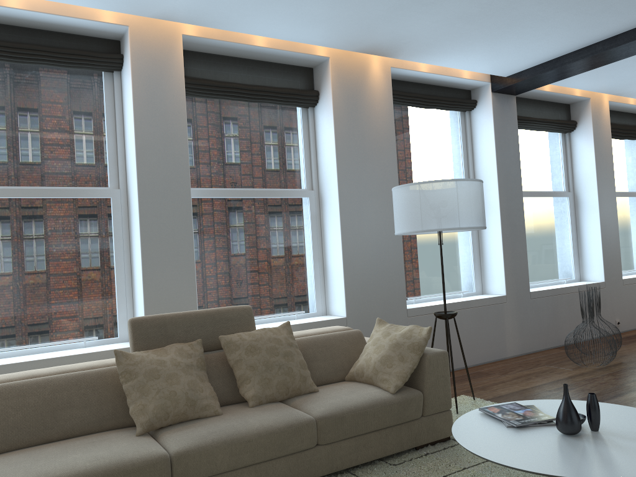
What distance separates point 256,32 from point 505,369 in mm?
3865

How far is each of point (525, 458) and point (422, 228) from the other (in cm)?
209

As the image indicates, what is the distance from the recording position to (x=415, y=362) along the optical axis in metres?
3.41

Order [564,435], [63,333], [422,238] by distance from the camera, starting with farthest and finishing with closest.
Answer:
[422,238]
[63,333]
[564,435]

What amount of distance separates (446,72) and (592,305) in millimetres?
2730

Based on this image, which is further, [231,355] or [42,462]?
[231,355]

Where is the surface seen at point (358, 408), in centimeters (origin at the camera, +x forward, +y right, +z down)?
(312, 23, 97)

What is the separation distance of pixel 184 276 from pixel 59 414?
1492mm

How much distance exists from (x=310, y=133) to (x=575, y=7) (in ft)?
7.80

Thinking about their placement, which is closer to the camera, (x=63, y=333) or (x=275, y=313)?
(x=63, y=333)

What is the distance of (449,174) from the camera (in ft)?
20.1

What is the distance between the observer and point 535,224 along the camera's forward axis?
267 inches

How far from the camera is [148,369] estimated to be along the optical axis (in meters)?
2.99

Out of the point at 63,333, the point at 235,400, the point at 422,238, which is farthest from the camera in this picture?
the point at 422,238

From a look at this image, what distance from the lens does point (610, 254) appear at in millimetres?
6999

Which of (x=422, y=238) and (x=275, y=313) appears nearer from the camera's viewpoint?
(x=275, y=313)

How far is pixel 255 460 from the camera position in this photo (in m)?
2.77

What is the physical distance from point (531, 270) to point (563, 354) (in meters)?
1.15

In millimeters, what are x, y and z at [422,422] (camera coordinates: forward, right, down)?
(3354, 634, 1118)

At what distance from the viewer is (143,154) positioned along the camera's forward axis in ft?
13.2

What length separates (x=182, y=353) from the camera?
3177mm

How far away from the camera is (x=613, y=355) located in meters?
5.35

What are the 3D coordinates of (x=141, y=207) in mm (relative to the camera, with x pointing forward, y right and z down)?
(4000, -1283, -223)
